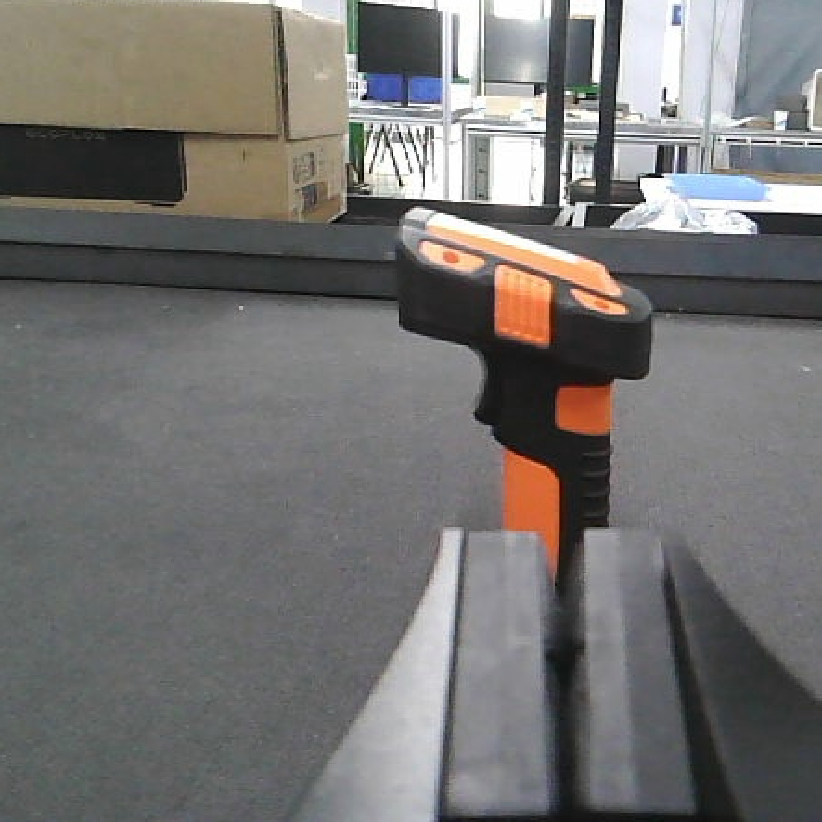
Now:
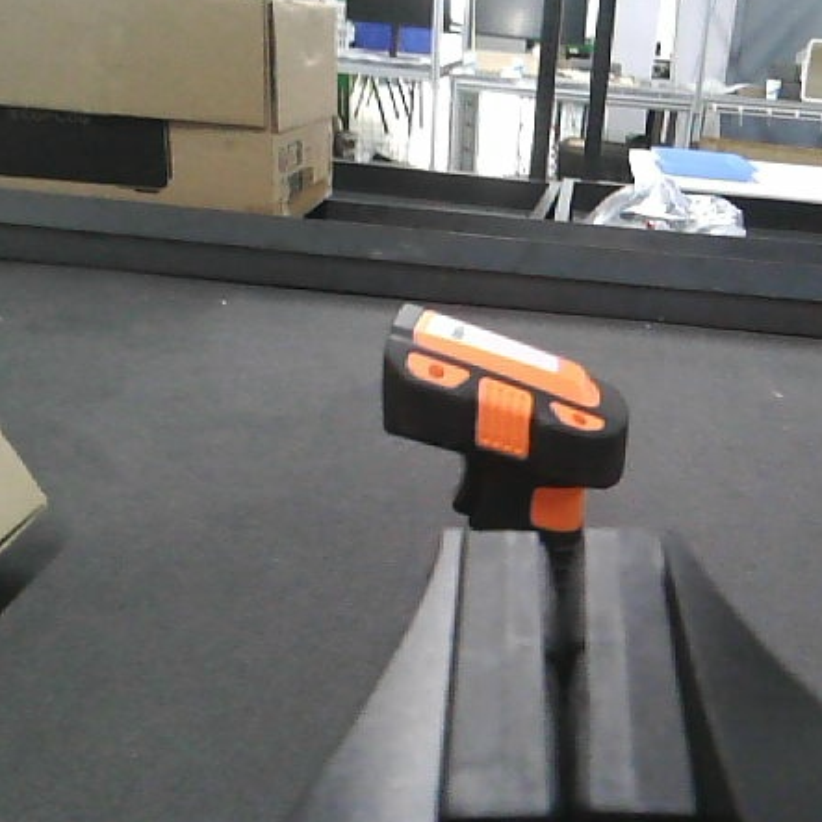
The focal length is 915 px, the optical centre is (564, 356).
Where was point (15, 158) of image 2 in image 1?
[33, 178]
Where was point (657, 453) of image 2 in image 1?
[684, 420]
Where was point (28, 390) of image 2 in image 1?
[46, 385]
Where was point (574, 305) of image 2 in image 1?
hidden
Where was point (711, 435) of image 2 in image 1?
[739, 403]
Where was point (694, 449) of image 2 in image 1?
[722, 416]
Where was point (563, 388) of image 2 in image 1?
[583, 278]
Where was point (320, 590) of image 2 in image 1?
[342, 546]
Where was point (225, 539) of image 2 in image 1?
[245, 504]
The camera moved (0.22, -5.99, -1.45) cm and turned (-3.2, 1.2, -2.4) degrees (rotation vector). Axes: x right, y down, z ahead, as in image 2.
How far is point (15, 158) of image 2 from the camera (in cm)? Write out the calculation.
Match in image 1: (33, 178)
Lens distortion: small
Without the rotation = (33, 178) rotated by (3.2, -1.2, 2.4) degrees = (9, 99)
Disparity in y = 99 - 158 = -59 px
Pixels from centre = 99 - 356 = -257 px
Depth = (focal length * move down - pixels from centre * move ahead) / disparity = (915 * (-5.99) - (-257) * (-1.45)) / (-59) = (-5480.85 - 372.65) / (-59) = -5853.5 / (-59) = 99.2 cm
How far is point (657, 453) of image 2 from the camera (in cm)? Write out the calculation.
Match in image 1: (684, 420)
Lens distortion: small
Without the rotation = (684, 420) rotated by (3.2, -1.2, 2.4) degrees = (663, 373)
Disparity in y = 373 - 453 = -80 px
Pixels from centre = 373 - 356 = 17 px
Depth = (focal length * move down - pixels from centre * move ahead) / disparity = (915 * (-5.99) - 17 * (-1.45)) / (-80) = (-5480.85 - (-24.65)) / (-80) = -5456.2 / (-80) = 68.2 cm
